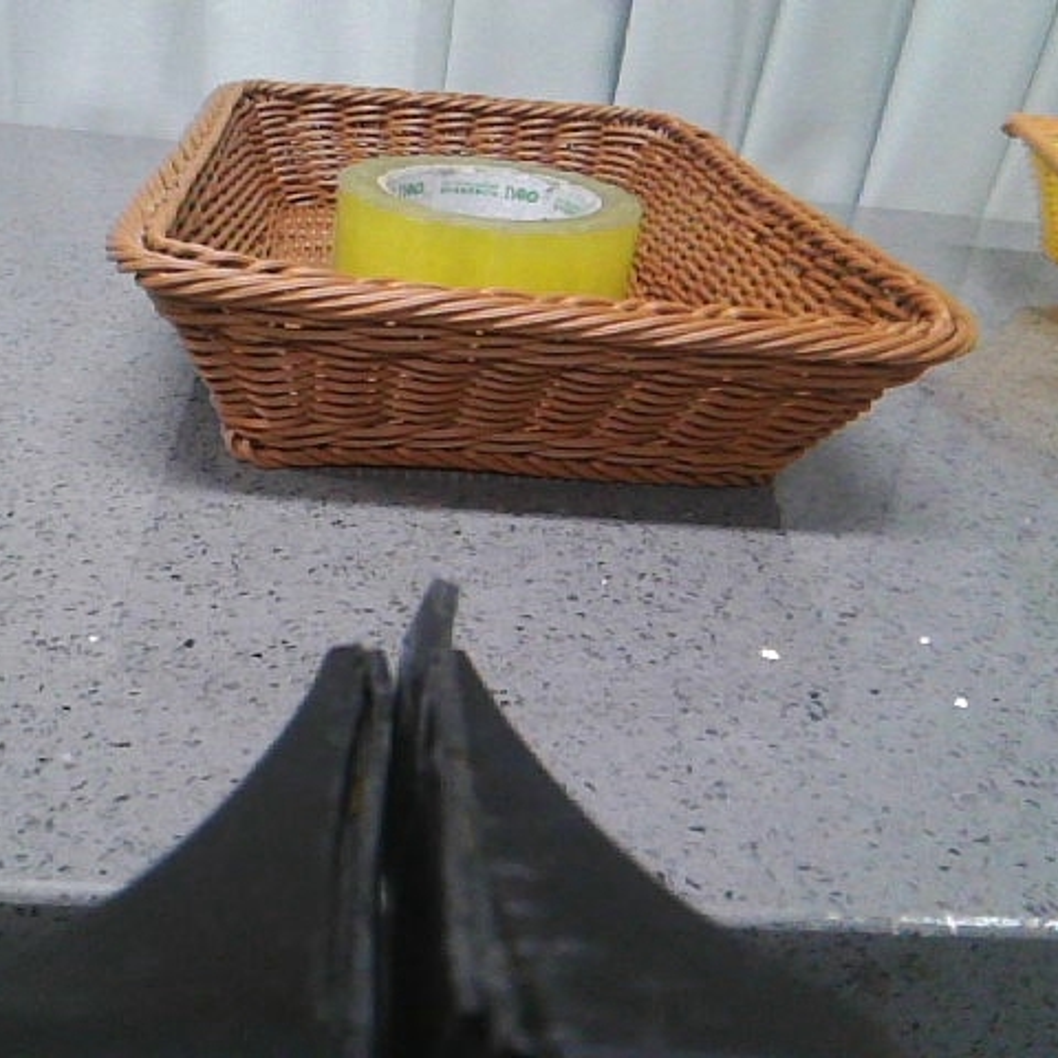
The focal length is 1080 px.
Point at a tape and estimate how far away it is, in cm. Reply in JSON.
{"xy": [433, 219], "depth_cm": 35.1}
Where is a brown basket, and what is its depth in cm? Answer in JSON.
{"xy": [765, 325], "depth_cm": 27.8}
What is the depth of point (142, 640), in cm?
24.3
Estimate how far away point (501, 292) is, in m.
0.28
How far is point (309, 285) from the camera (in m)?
0.27
